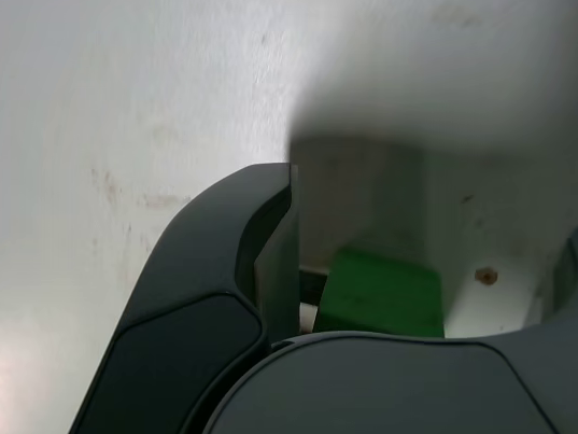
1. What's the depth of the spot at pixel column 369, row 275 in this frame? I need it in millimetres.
Around 150 mm.
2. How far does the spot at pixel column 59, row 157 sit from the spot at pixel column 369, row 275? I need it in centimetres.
Around 13.6 cm.
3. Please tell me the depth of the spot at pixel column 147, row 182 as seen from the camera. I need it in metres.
Around 0.170 m.
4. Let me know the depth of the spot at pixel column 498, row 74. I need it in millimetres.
Around 121 mm.
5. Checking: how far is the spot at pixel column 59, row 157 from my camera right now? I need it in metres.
Around 0.176 m.
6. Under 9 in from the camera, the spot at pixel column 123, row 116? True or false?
True.
